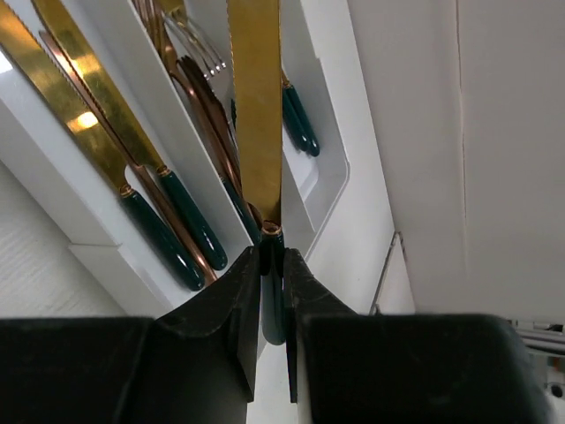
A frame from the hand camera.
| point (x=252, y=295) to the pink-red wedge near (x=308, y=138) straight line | No pink-red wedge visible |
| gold knife pixel | (x=256, y=115) |
| distance between point (x=30, y=153) and point (x=279, y=190) | 0.10 m |
